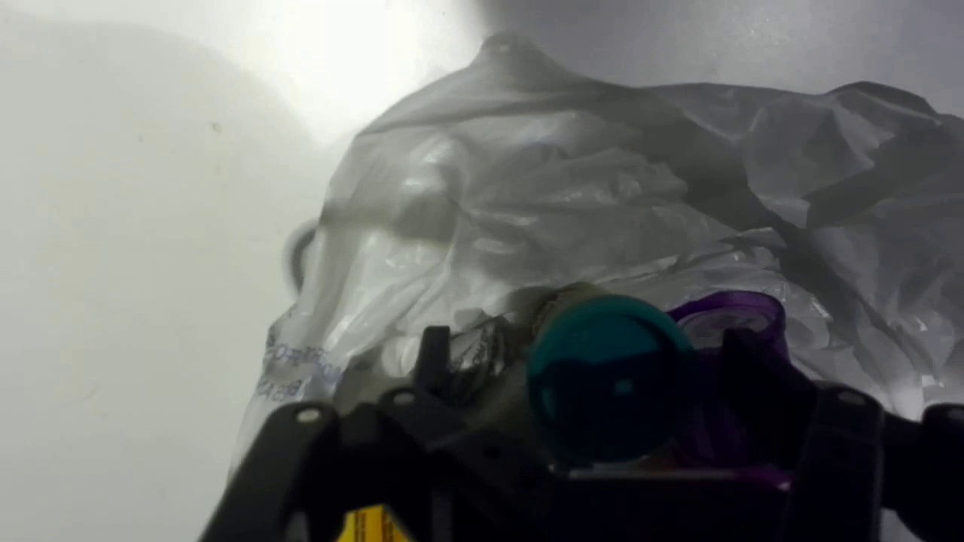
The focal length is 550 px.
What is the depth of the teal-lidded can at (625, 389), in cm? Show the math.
Physical size: about 4.6 cm
Endpoints: (527, 362), (683, 406)
Size in pixels = sqrt((683 - 527)^2 + (406 - 362)^2) = 162 px
Depth = focal length * physical size / size in pixels = 550 * 4.6 / 162 = 15.6 cm
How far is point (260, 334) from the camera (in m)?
0.220
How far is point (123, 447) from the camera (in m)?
0.234
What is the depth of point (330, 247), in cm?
16.4
